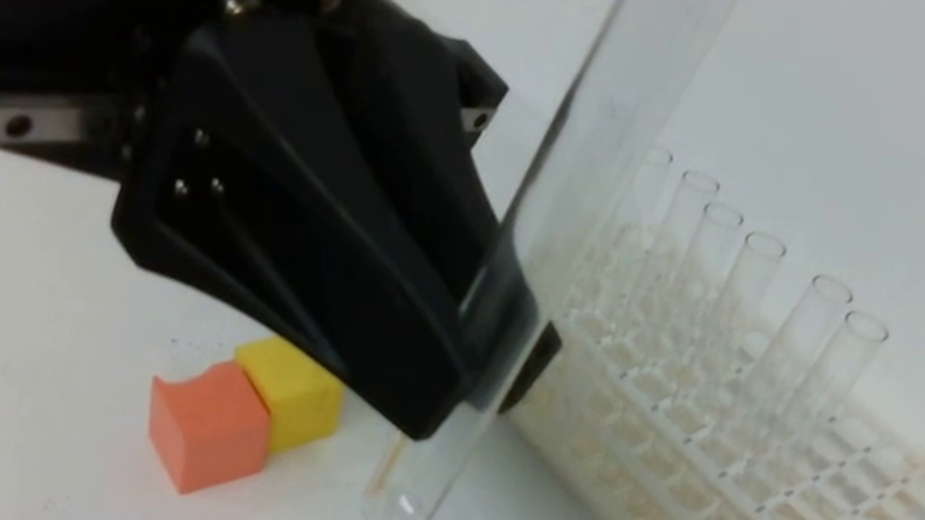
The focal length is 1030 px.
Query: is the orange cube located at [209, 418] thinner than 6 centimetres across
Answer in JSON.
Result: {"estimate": true}
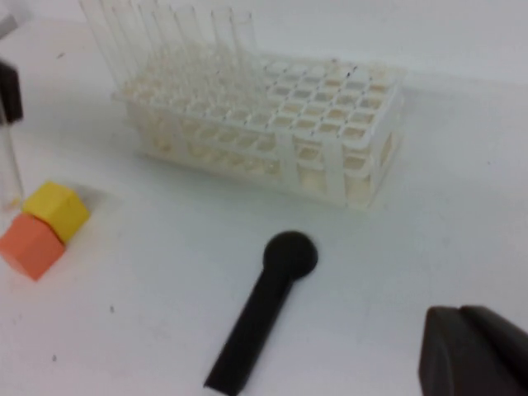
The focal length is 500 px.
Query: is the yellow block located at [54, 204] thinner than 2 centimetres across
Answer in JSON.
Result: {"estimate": false}
